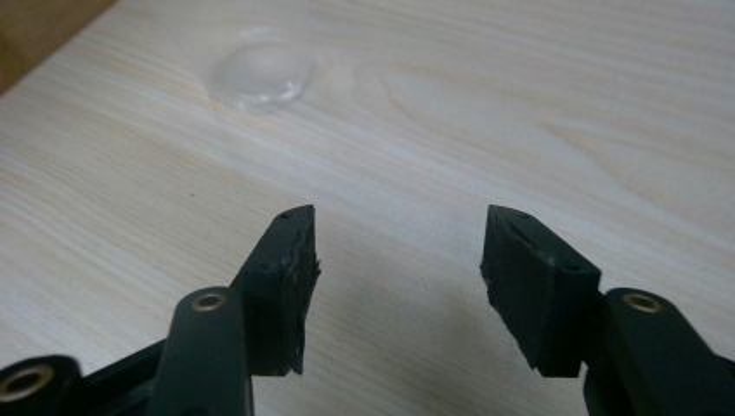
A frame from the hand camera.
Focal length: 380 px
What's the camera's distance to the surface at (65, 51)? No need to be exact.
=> 19 cm.
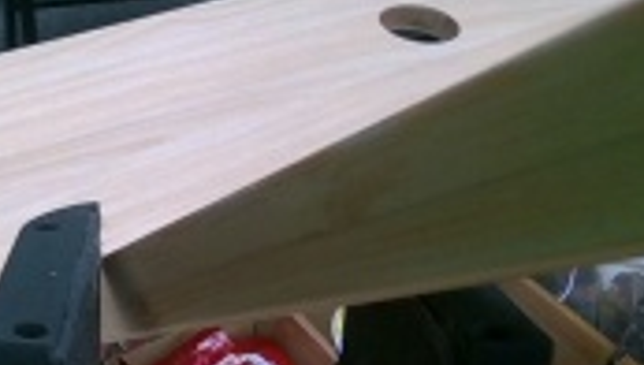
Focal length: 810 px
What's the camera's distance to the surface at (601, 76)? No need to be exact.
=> 5 cm.
